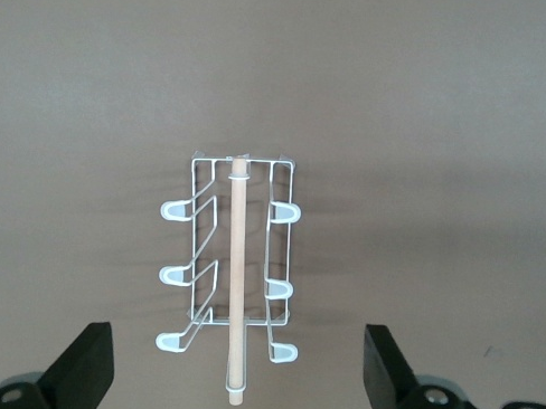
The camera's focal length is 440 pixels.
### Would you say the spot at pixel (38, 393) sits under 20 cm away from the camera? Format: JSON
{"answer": true}

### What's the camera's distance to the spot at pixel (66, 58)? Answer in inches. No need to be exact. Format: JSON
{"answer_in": 21}

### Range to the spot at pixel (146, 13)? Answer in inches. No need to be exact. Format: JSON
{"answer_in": 21}

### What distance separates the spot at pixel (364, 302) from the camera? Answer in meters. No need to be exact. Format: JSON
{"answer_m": 0.62}

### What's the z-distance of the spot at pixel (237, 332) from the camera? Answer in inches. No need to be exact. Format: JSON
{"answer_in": 17}

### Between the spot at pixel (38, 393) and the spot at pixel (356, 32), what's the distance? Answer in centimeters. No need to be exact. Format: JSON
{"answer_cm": 55}

